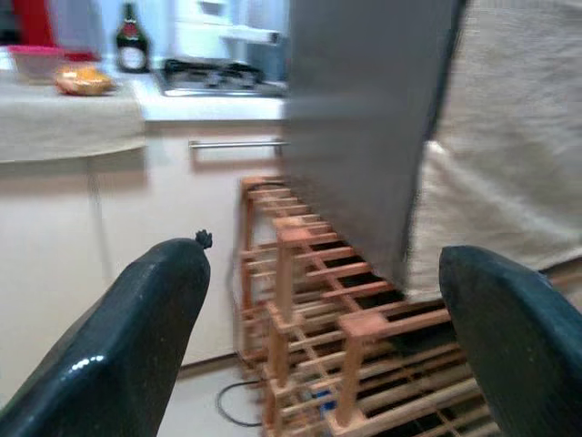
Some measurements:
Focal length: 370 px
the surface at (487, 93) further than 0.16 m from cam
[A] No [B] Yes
[B]
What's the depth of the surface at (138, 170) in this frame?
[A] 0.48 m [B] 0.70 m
[B]
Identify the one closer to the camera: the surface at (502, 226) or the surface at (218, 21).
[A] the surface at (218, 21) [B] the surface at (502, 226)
[B]
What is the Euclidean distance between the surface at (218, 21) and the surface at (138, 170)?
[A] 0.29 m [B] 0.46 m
[B]
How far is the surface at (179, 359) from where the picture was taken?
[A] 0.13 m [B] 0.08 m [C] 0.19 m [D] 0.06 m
[B]
